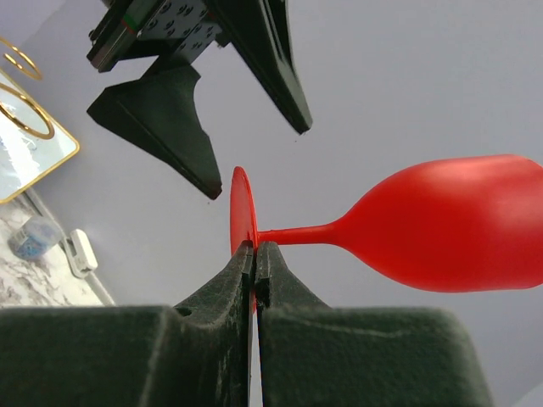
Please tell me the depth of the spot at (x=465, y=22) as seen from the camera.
61.5 centimeters
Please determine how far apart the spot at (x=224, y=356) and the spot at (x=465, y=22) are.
76.5 centimeters
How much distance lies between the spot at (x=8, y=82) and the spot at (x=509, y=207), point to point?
83.3 centimeters
